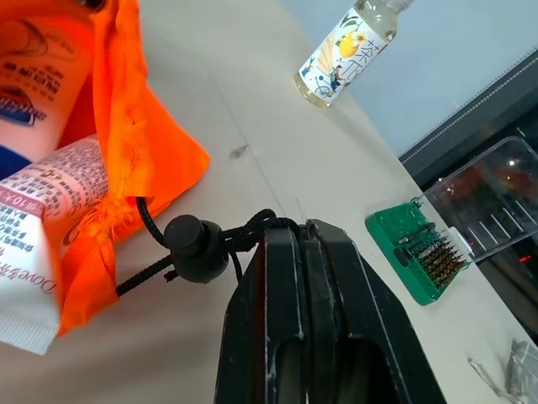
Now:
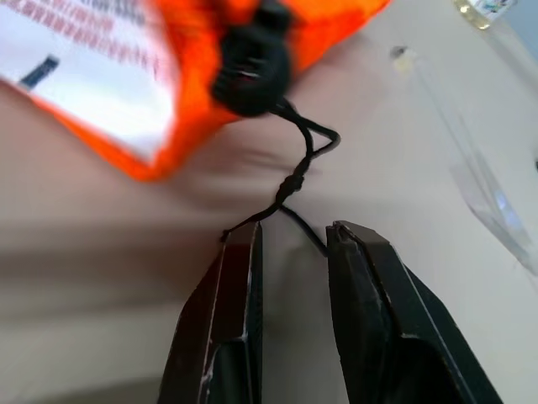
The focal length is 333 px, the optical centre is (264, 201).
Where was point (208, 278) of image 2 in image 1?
on the gripper
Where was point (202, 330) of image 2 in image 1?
on the gripper
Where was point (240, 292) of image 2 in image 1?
on the gripper
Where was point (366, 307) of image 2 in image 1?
on the gripper
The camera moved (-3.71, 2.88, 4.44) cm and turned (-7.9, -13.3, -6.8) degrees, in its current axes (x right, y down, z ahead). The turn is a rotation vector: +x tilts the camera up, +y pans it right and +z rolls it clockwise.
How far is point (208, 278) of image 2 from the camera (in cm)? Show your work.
In image 1: it moves with the camera, so can't triangulate
Depth by eye ≈ 7.0 cm
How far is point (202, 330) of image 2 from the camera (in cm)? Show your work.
In image 1: it moves with the camera, so can't triangulate
Depth by eye ≈ 6.0 cm
